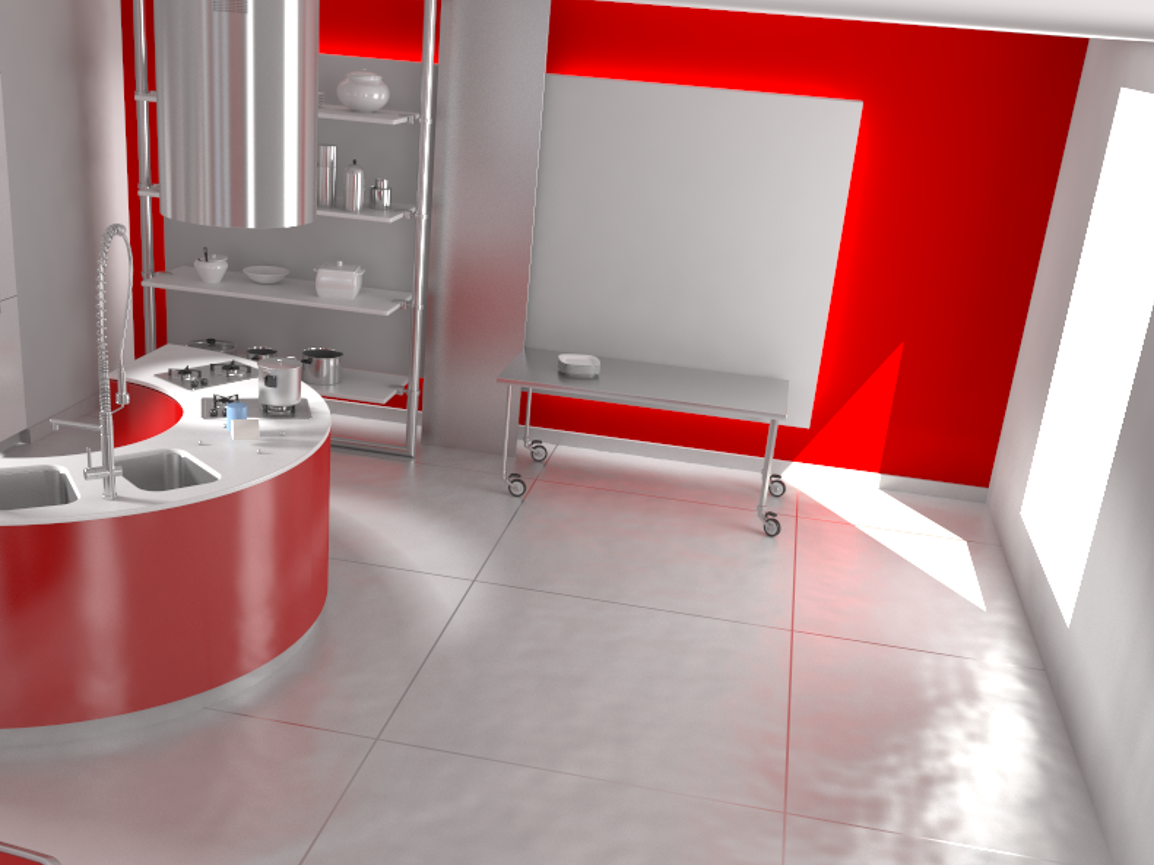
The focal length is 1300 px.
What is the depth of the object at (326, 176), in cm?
715.5
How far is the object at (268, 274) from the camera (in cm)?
763.5
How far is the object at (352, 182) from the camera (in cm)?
709.1
